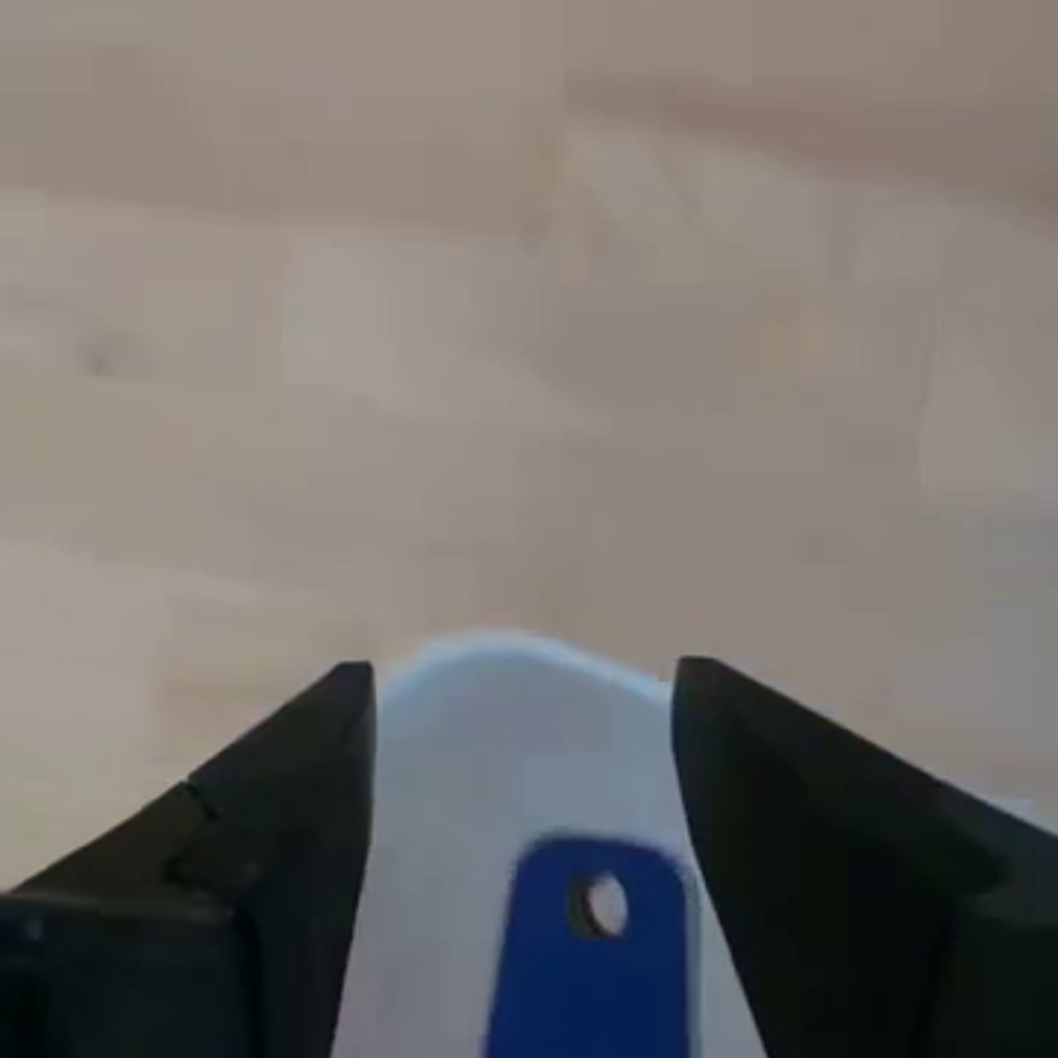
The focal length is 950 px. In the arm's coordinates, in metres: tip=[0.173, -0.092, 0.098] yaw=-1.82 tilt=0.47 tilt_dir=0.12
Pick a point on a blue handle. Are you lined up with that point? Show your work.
Blue handle: pixel (586, 927)
Spot straight below the gripper: (557, 648)
Error right in the picture: about 0.007 m
Error up in the picture: about -0.061 m
Picture right, in the arm's axes = (cos(yaw), sin(yaw)) = (cos(-1.82), sin(-1.82)) = (-0.247, -0.969)
Picture up, in the arm's axes = (-sin(yaw), cos(yaw)) = (0.969, -0.247)
Move = error right * picture right + error up * picture up = 0.007 * (-0.247, -0.969) + (-0.061) * (0.969, -0.247) = (-0.061, 0.008) m
Goal = tip + move = (0.173, -0.092) + (-0.061, 0.008) = (0.112, -0.084) m
Length of the move = sqrt((-0.061)^2 + 0.008^2) = 0.062 m
Lined up (within 0.02 m)? 0.062 >= 0.02, so no
